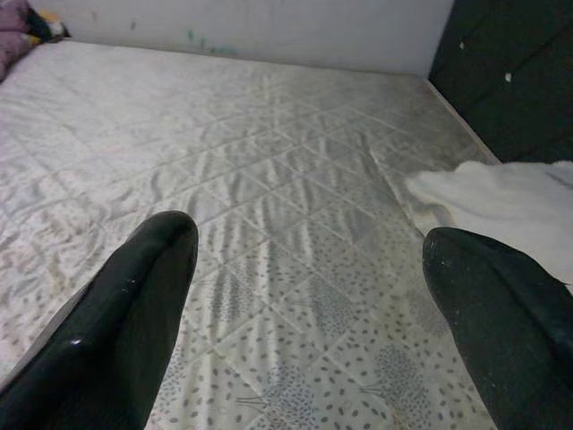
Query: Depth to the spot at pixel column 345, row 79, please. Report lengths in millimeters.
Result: The spot at pixel column 345, row 79 sits 1194 mm from the camera.
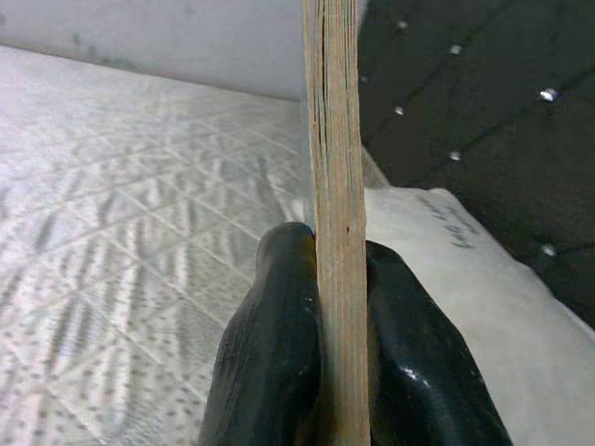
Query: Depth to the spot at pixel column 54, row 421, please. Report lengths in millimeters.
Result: The spot at pixel column 54, row 421 sits 396 mm from the camera.
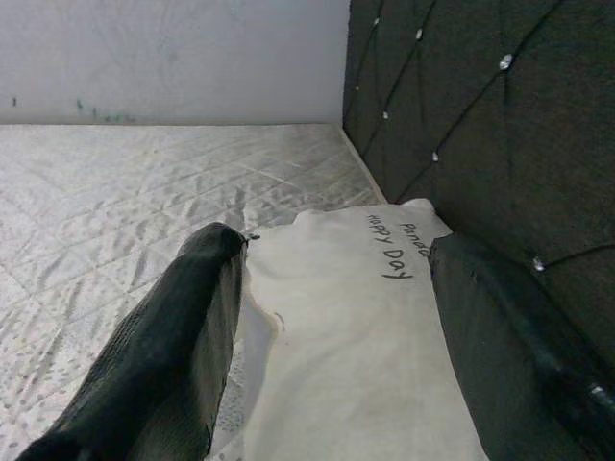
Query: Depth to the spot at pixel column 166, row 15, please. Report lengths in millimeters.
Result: The spot at pixel column 166, row 15 sits 1109 mm from the camera.
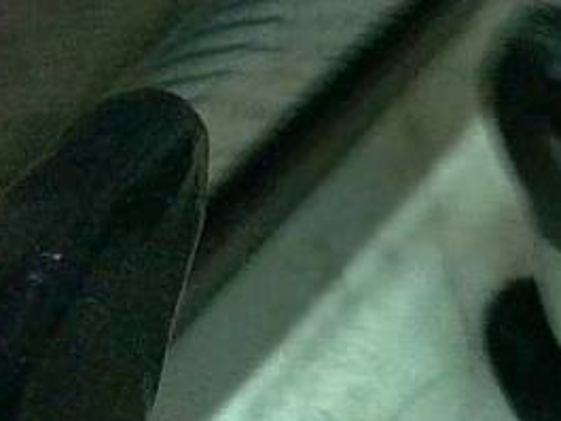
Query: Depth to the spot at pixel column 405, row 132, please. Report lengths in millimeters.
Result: The spot at pixel column 405, row 132 sits 603 mm from the camera.
